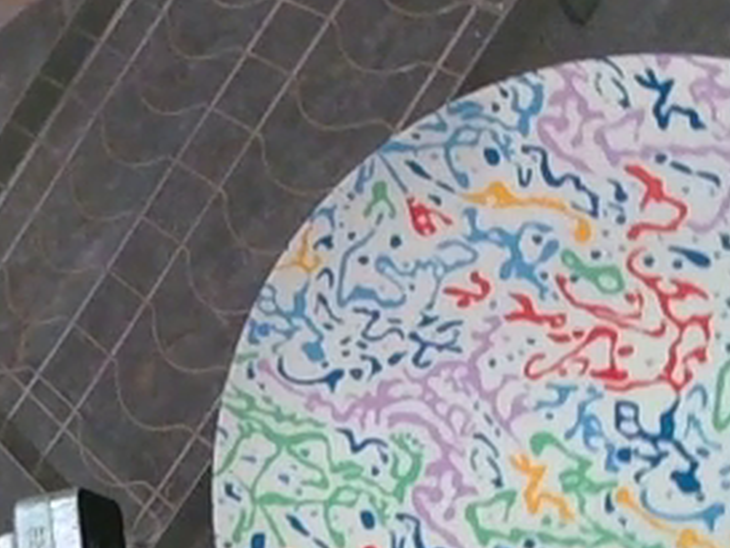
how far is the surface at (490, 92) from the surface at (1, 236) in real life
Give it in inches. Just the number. 17.5
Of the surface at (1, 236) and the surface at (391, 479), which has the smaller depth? surface at (391, 479)
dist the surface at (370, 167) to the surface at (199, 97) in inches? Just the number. 12.6
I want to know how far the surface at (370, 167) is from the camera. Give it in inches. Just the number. 13.5
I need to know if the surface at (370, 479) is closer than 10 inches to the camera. No.
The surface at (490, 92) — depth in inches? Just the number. 13.1
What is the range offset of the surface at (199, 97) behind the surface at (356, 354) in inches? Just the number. 11.6
